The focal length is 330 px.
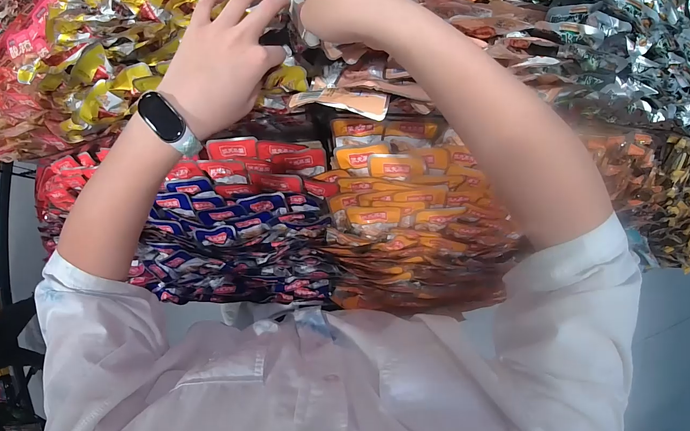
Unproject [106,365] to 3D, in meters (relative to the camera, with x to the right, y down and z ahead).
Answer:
(-0.191, 0.128, 0.197)

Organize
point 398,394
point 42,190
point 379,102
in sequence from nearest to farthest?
point 398,394 → point 379,102 → point 42,190

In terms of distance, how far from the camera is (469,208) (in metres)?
0.42

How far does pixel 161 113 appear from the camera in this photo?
0.659 ft

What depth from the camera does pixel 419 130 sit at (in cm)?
41.0

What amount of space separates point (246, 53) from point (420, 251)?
13.21 inches

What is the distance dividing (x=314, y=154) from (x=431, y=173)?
0.16 meters

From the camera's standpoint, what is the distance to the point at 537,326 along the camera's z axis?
19.9cm

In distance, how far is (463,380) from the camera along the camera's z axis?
0.711ft

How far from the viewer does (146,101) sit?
0.20m

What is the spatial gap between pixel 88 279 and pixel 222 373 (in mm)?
154

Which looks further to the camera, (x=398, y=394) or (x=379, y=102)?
(x=379, y=102)

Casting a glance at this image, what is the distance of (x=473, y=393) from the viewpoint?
199 mm

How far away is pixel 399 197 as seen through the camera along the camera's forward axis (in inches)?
16.35

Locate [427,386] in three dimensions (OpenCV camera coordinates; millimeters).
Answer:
(65, 129, 220)

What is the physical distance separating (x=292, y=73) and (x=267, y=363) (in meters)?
0.27

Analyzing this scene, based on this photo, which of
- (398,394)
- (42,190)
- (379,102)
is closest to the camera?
(398,394)

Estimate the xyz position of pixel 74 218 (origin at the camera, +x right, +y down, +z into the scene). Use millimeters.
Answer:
(-232, 5, 215)

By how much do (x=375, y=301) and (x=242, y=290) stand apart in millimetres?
193

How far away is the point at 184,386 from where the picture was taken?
214mm

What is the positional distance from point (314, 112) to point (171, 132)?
22.0 cm
